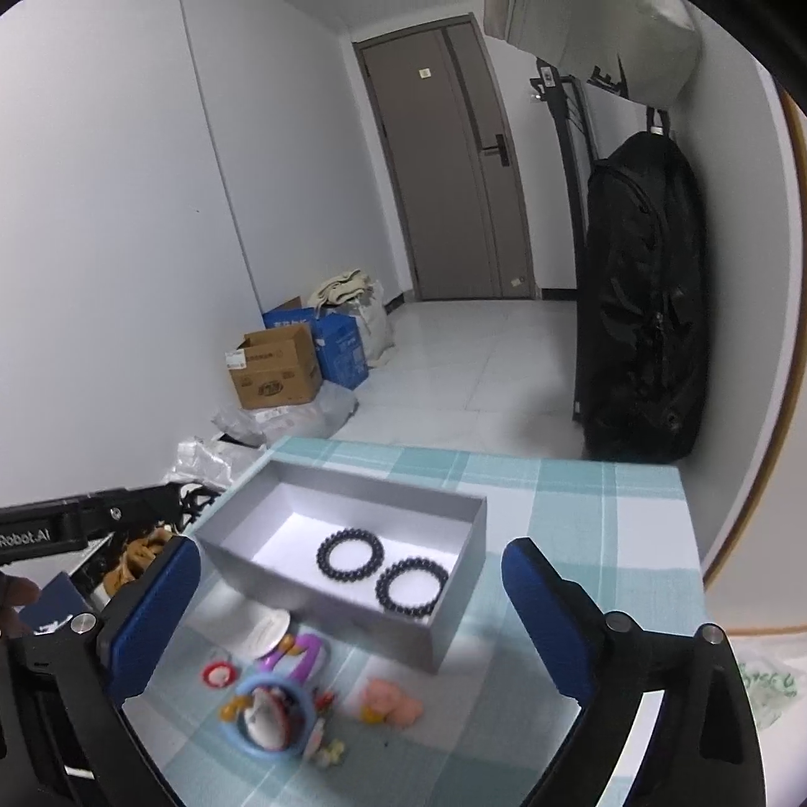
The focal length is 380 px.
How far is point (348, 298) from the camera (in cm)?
145.4
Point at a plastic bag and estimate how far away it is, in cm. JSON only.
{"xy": [317, 418], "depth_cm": 120.9}
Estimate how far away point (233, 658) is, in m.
0.221
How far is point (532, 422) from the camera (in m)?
1.089
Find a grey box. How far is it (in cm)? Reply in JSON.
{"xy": [262, 533], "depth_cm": 31.4}
